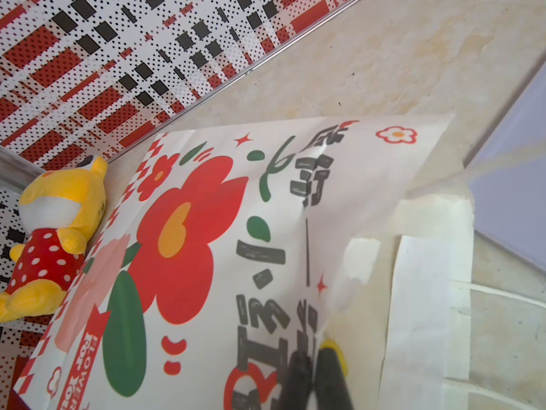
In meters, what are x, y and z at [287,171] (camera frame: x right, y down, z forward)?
(0.008, -0.015, 0.148)

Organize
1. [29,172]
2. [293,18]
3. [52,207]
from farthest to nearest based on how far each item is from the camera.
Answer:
[29,172] > [293,18] > [52,207]

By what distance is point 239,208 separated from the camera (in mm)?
158

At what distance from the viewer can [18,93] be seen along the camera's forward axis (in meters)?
0.487

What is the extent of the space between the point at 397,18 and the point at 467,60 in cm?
13.0

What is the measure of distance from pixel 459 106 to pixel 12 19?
1.784 ft

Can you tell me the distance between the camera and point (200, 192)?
0.643 feet

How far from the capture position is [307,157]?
5.71 inches

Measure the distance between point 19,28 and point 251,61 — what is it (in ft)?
1.000

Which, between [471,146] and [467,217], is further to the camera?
[471,146]

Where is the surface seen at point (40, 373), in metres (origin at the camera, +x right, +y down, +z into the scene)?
(-0.150, 0.103, 0.230)

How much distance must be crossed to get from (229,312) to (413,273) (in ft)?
0.560

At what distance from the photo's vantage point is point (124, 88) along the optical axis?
523mm

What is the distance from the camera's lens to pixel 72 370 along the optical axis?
0.204 m

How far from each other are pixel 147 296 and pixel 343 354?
6.17 inches

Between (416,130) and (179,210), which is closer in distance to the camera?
(416,130)

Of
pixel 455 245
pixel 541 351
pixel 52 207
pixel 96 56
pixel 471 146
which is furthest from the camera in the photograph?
pixel 96 56

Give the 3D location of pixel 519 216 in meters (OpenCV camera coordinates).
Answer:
(0.198, 0.009, 0.223)

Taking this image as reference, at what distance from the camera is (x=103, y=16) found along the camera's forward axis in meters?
0.447

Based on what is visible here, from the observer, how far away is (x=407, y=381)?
21.8cm

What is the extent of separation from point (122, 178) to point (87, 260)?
0.274m

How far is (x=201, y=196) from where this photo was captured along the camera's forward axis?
0.628 feet

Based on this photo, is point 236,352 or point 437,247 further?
point 437,247
